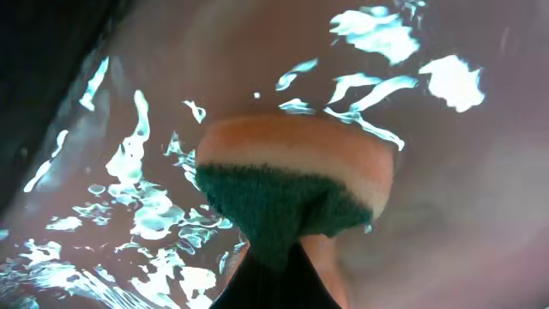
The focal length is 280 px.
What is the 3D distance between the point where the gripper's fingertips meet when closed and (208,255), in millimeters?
26

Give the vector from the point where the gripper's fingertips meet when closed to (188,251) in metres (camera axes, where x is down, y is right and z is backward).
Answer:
(0.003, -0.032, -0.009)

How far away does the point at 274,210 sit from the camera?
8.4 centimetres

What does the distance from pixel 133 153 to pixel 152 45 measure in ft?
0.116

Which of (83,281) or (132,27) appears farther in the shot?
(83,281)

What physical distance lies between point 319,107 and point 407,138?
27 millimetres

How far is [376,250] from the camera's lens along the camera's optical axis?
0.322 feet

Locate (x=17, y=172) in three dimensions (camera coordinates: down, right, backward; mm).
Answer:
(6, -87, -92)

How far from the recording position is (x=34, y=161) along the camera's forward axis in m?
0.093

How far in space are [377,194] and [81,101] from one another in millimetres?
95

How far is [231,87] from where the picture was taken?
0.078m

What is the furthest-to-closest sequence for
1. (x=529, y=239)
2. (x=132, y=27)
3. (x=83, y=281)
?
(x=83, y=281), (x=529, y=239), (x=132, y=27)

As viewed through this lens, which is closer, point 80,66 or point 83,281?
point 80,66

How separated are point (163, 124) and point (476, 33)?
0.288 ft

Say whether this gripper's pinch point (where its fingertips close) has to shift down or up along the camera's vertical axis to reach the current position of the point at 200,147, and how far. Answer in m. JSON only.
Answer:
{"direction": "up", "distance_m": 0.036}

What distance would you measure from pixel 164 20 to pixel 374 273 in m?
0.107

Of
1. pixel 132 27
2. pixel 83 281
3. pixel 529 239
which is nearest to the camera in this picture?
pixel 132 27

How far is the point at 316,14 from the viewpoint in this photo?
0.223 ft

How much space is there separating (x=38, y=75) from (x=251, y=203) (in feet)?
0.231

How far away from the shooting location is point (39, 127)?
0.086 metres

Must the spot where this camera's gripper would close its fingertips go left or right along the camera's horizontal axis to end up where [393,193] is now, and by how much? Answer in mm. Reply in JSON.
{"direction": "right", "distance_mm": 38}

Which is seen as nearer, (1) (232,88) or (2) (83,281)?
(1) (232,88)

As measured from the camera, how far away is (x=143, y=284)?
0.114 m

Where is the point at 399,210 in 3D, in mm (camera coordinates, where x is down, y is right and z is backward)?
(18, 40, -90)

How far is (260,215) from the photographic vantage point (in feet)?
0.278

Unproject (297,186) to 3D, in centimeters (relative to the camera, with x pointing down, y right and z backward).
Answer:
(0.9, 0.6, -8.4)

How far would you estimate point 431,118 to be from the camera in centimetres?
7.7
